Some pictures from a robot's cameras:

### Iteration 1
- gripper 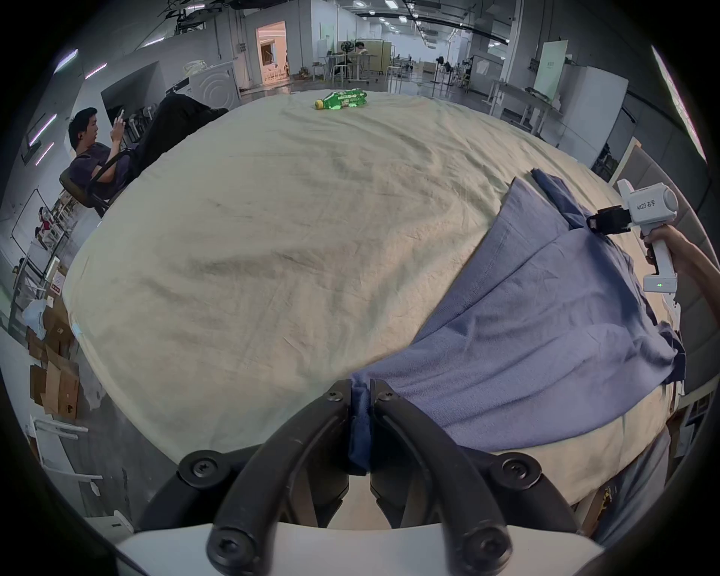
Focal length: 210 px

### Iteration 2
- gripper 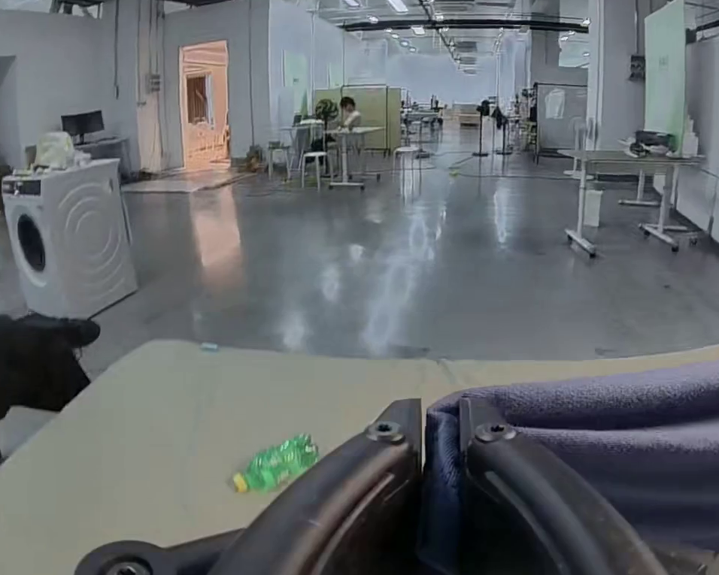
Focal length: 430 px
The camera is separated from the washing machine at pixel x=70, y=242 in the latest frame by 2059 millimetres.
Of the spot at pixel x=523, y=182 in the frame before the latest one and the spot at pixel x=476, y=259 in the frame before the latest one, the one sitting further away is the spot at pixel x=523, y=182 in the frame before the latest one.

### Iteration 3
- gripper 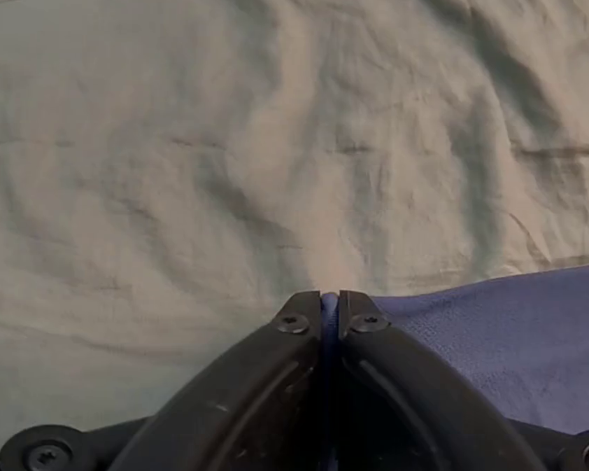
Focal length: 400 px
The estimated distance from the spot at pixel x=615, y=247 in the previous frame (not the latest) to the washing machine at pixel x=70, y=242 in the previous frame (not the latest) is 3661 millimetres.
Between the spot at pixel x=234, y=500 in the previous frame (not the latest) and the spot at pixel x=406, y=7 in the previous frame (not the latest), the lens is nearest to the spot at pixel x=234, y=500 in the previous frame (not the latest).
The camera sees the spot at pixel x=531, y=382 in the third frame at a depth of 121 millimetres.
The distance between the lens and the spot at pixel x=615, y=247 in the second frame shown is 2880 millimetres.
